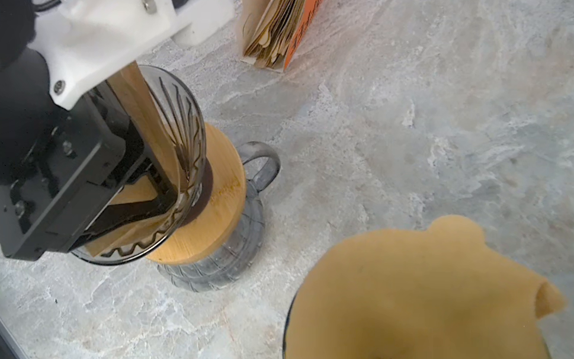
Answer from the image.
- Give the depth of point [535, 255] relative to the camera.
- 338 millimeters.
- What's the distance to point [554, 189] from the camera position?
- 352 millimeters.
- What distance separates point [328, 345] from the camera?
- 180 millimeters.
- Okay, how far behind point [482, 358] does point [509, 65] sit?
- 226 millimeters.
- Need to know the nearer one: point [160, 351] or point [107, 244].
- Point [107, 244].
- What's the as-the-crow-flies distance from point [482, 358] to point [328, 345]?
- 54 millimeters.
